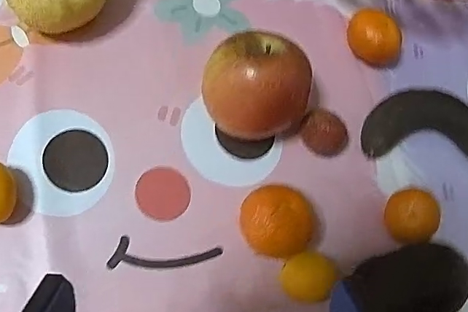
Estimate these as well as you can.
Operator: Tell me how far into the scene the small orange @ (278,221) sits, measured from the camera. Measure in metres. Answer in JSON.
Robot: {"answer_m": 0.243}
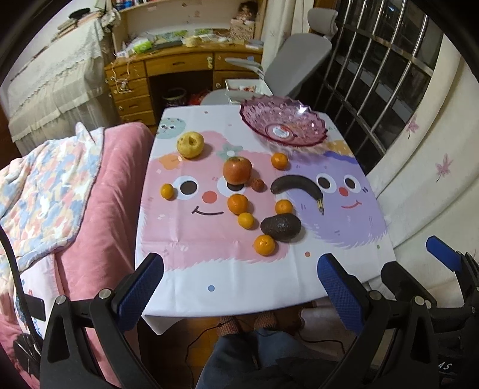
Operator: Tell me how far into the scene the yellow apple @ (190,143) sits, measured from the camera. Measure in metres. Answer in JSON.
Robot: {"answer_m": 0.438}
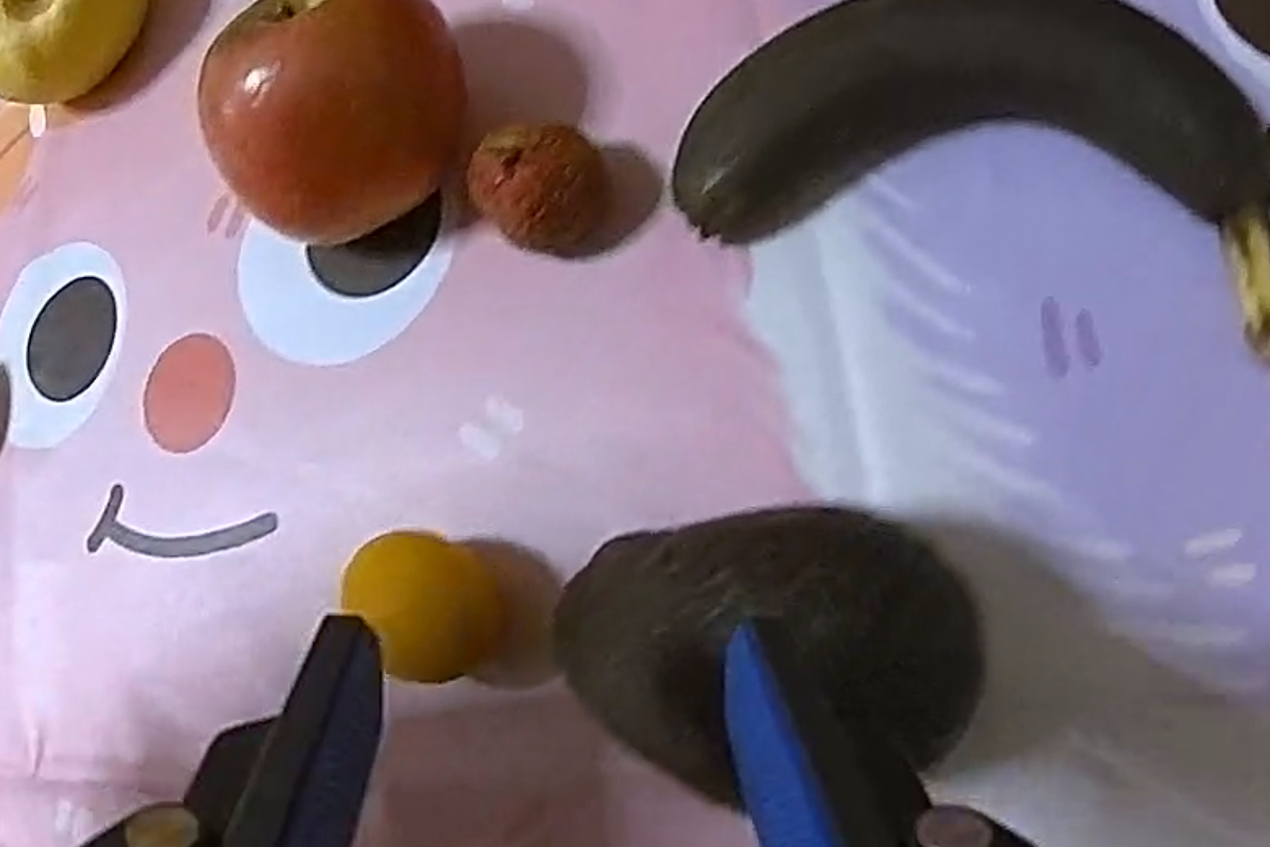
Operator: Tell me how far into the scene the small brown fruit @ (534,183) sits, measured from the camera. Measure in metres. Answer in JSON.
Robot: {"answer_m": 0.213}
